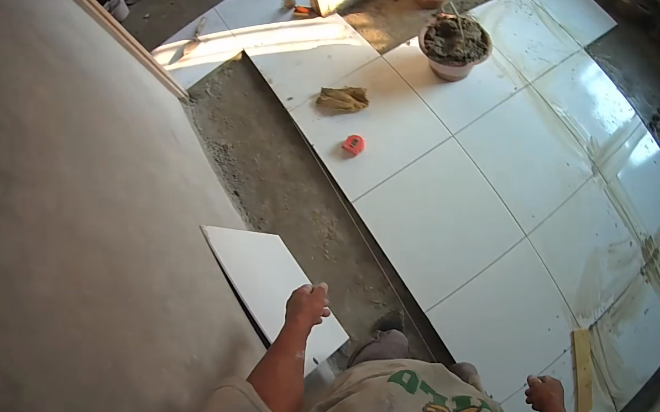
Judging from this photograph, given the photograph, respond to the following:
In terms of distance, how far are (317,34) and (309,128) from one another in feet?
1.804

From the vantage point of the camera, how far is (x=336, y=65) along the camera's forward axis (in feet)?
4.832

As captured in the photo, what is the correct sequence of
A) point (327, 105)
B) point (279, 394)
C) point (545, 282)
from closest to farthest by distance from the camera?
1. point (279, 394)
2. point (545, 282)
3. point (327, 105)

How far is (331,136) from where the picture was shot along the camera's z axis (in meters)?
1.396

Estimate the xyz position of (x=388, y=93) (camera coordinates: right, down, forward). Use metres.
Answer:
(0.251, -0.484, 1.401)

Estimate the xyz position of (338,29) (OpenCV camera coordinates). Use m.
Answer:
(0.042, -0.879, 1.531)

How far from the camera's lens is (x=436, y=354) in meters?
1.138

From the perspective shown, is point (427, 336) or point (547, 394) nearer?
point (547, 394)

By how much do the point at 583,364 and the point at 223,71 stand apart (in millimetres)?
2191

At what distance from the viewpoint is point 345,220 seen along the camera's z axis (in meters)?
1.342

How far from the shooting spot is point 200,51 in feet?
5.451

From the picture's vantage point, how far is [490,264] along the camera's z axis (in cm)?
117.2

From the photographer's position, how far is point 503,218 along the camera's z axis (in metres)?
1.187

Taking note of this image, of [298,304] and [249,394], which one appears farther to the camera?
[298,304]

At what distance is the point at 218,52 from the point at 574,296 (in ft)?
6.793

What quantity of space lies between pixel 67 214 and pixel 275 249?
91.1 centimetres

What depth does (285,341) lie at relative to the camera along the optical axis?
1.597 feet

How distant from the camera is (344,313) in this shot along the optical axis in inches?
50.56

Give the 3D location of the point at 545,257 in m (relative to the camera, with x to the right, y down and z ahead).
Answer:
(0.843, 0.200, 1.128)

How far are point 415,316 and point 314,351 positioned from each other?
0.429 m

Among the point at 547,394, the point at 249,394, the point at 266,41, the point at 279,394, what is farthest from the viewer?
the point at 266,41

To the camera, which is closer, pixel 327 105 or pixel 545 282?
pixel 545 282

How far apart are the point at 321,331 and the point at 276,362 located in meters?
0.658
